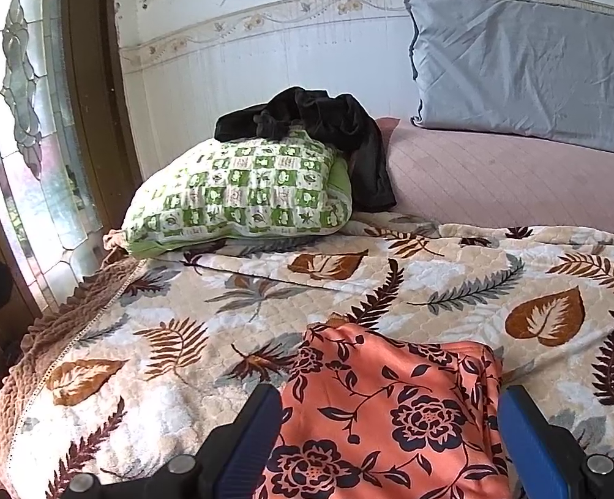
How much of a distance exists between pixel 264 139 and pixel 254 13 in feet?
1.73

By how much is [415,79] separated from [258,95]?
0.50m

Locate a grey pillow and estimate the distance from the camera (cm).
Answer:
(525, 70), 70.7 cm

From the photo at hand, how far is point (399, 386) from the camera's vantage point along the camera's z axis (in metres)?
0.38

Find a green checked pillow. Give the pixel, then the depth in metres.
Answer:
(240, 196), 0.744 metres

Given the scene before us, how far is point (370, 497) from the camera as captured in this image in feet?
0.85

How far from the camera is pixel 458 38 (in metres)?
0.75

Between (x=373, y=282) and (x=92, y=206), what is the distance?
1028 millimetres

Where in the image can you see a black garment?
(316, 125)

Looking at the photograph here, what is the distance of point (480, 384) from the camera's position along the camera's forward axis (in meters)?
0.36

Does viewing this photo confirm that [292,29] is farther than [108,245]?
Yes

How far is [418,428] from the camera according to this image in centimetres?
32.0

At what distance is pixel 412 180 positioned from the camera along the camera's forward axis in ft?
2.56

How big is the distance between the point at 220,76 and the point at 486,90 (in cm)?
82.4

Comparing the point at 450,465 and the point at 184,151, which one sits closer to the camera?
the point at 450,465

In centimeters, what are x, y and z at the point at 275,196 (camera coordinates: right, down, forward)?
(-6.3, -10.3, 73.6)

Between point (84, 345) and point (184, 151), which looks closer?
point (84, 345)

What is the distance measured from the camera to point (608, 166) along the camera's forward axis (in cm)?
63.8

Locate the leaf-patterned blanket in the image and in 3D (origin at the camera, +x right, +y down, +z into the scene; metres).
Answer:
(562, 320), at (0.398, 0.107, 0.484)

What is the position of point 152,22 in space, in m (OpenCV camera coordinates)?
(-0.611, -0.830, 1.117)

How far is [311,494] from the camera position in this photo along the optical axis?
272 millimetres
